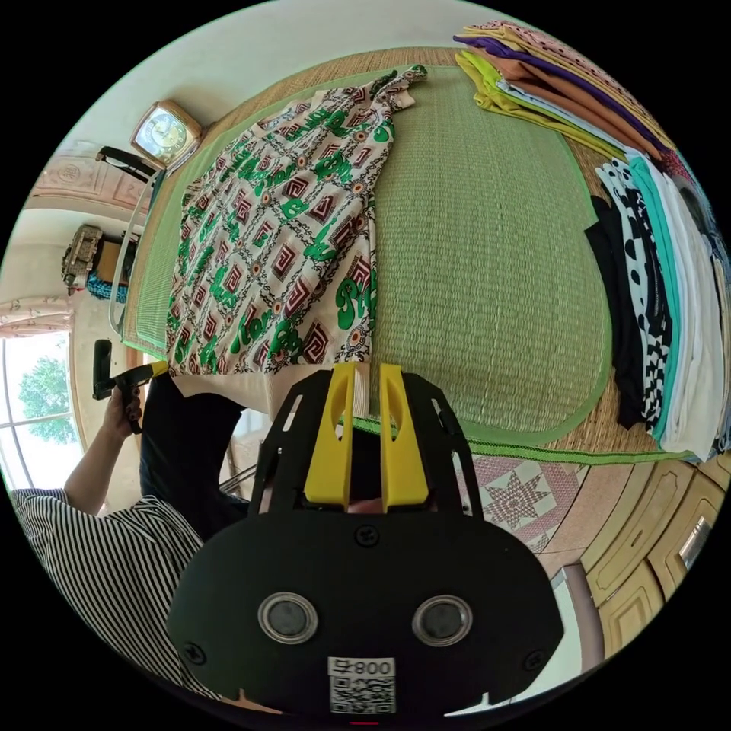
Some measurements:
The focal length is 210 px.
The estimated depth of the surface at 359,327 from the camera is 217 millimetres.
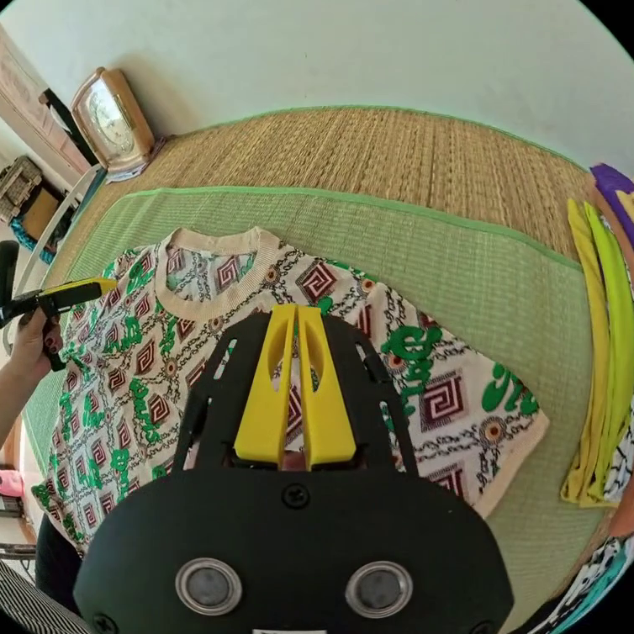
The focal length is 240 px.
The estimated depth of the surface at 368,308 from the camera is 221 millimetres.
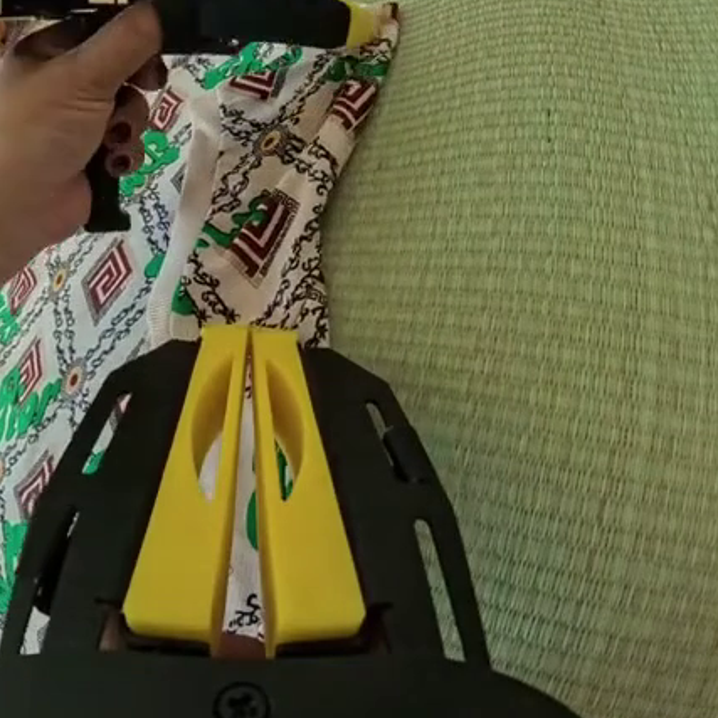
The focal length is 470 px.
The estimated depth of the surface at 306,182 from the camera is 199 millimetres.
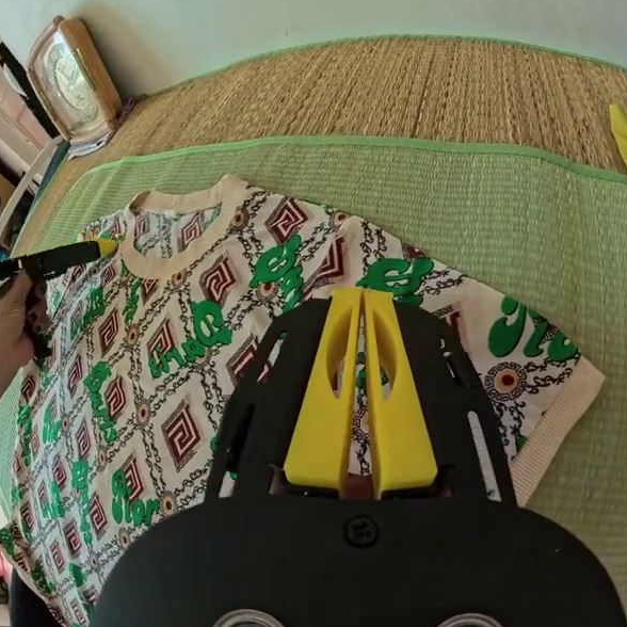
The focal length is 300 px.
The estimated depth of the surface at 223,510 from the camera is 51 millimetres.
